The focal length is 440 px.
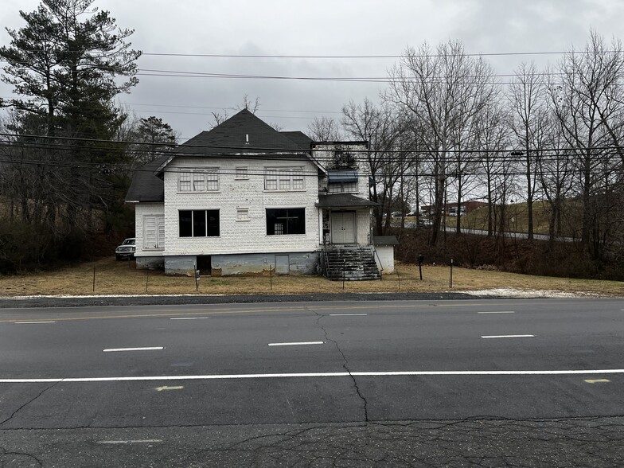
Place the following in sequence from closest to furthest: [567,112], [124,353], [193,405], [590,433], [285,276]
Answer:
1. [590,433]
2. [193,405]
3. [124,353]
4. [285,276]
5. [567,112]

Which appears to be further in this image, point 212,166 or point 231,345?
point 212,166

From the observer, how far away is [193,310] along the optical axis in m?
14.3

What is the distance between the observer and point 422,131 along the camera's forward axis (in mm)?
39719

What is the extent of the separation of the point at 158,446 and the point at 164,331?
6.29 metres

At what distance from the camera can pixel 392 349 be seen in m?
8.24

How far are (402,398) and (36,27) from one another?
123 feet

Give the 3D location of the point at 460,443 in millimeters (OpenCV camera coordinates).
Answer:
(1457, 2058, 4344)

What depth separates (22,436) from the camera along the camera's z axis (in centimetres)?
454

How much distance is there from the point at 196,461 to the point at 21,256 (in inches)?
1069

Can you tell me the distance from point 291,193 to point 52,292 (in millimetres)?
13939

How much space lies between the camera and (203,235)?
27.3 metres

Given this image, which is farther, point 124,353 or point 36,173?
point 36,173

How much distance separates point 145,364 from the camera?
735 centimetres

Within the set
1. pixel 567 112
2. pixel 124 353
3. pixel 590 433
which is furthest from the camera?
pixel 567 112

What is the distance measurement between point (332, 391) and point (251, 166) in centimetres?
2265

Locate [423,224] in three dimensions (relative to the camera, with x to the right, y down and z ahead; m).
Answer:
(13.34, -1.19, 52.81)

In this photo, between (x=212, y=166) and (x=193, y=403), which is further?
(x=212, y=166)

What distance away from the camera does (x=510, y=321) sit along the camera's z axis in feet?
38.2

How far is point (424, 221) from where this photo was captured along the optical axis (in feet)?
183

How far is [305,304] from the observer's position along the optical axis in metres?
15.7

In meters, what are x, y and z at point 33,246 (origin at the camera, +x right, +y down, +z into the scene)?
(-16.91, 0.75, 26.91)

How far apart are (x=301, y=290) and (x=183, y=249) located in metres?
10.3
